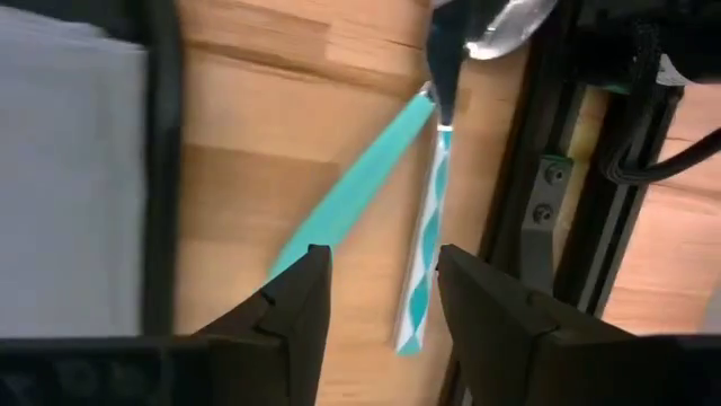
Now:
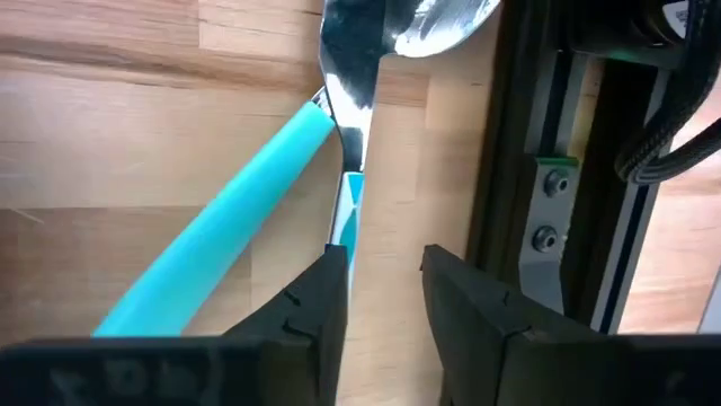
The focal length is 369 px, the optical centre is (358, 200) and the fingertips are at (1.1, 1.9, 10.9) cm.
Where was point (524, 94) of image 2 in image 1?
[538, 108]
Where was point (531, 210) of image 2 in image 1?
[533, 190]
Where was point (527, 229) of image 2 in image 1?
[530, 204]
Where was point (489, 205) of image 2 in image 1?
[506, 190]
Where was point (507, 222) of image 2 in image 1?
[517, 200]
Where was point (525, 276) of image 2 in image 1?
[524, 240]
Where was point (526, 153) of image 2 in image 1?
[534, 151]
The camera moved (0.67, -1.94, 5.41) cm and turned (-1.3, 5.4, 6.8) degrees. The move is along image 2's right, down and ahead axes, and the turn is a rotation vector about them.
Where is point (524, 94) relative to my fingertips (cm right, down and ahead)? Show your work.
In image 1: (538, 108)
Lens distortion: small
Without the rotation = (538, 108) rotated by (1.3, -5.4, -6.8) degrees = (486, 85)
Shift in x = 486 - 524 = -38 px
Pixels from centre = 486 - 358 = 128 px
Depth = (focal length * move right - pixels from centre * move ahead) / shift = (369 * 0.67 - 128 * 5.41) / (-38) = (247.23 - 692.48) / (-38) = -445.25 / (-38) = 11.7 cm
Right of the camera = (x - centre x) * depth / focal length = (524 - 358) * 11.7 / 369 = 5.3 cm
Down from the camera = (y - centre y) * depth / focal length = (94 - 200) * 11.7 / 369 = -3.4 cm
Offset = (right, down, depth) - fingertips = (5.3, -3.4, 11.7) - (1.1, 1.9, 10.9) = (4.2, -5.3, 0.8) cm
Would the fingertips close on that exact spot? no
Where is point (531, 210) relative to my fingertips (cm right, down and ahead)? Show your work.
In image 1: (533, 190)
Lens distortion: small
Without the rotation = (533, 190) rotated by (1.3, -5.4, -6.8) degrees = (490, 164)
Shift in y = 164 - 210 = -46 px
Pixels from centre = 164 - 200 = -36 px
Depth = (focal length * move down - pixels from centre * move ahead) / shift = (369 * (-1.94) - (-36) * 5.41) / (-46) = (-715.86 - (-194.76)) / (-46) = -521.1 / (-46) = 11.3 cm
Right of the camera = (x - centre x) * depth / focal length = (531 - 358) * 11.3 / 369 = 5.3 cm
Down from the camera = (y - centre y) * depth / focal length = (210 - 200) * 11.3 / 369 = 0.3 cm
Offset = (right, down, depth) - fingertips = (5.3, 0.3, 11.3) - (1.1, 1.9, 10.9) = (4.2, -1.6, 0.4) cm
Would the fingertips close on that exact spot? maybe
